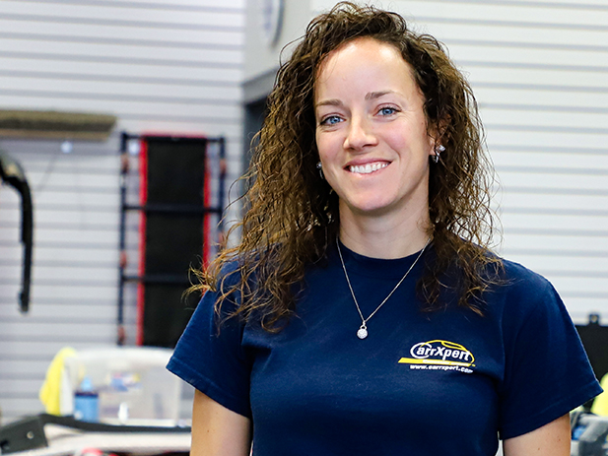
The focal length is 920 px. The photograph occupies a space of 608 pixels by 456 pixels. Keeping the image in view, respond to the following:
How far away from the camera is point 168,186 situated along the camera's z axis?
631 cm

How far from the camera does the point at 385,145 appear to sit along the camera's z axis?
1.40 meters

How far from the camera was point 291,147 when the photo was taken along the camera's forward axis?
5.26 ft

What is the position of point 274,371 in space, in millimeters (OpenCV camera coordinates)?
(-45, 218, 1396)

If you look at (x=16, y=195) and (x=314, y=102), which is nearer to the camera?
(x=314, y=102)

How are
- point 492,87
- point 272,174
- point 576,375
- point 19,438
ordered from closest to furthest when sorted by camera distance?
1. point 576,375
2. point 272,174
3. point 19,438
4. point 492,87

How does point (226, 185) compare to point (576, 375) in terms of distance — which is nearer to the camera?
point (576, 375)

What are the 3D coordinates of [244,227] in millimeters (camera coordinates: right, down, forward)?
(-112, -2, 1738)

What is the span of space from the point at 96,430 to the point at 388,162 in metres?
2.14

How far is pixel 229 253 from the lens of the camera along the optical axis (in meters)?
1.65

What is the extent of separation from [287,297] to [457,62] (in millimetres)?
4113

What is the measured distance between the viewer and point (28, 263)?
16.7ft

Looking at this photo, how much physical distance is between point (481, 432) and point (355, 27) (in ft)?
2.16

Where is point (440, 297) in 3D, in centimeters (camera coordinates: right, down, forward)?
(21, 11, 143)

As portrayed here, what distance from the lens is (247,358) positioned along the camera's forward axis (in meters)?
1.48

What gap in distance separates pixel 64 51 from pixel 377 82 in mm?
5387

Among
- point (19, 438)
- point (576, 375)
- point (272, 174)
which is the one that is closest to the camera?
point (576, 375)

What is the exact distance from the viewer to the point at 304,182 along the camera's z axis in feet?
5.27

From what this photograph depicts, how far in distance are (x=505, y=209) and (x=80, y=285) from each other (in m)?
2.94

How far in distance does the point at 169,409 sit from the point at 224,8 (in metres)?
3.24

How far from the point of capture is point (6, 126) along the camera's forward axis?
6.05m

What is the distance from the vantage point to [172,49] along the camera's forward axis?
6.54m

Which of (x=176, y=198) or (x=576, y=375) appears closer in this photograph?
(x=576, y=375)
